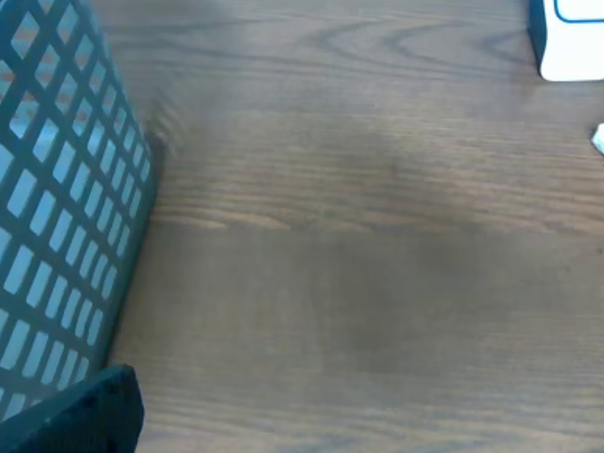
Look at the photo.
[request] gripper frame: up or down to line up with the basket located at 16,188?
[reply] down
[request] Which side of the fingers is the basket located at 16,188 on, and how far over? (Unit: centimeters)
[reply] 19.6 cm to the left
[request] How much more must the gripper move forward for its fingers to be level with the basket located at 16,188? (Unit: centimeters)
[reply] roughly 17.9 cm
